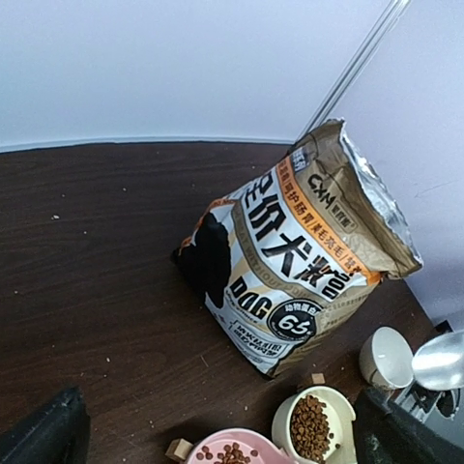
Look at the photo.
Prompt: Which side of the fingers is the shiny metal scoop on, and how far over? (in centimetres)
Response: Right: 24.6 cm.

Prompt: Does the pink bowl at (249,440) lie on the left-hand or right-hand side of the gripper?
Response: Right.

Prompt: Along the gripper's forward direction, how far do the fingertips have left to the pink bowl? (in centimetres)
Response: Approximately 14.9 cm.

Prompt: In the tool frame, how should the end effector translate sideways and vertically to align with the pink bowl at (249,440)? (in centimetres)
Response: Right: 3.6 cm / down: 27.1 cm.

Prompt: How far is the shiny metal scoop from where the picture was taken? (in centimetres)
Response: Approximately 25.9 cm.

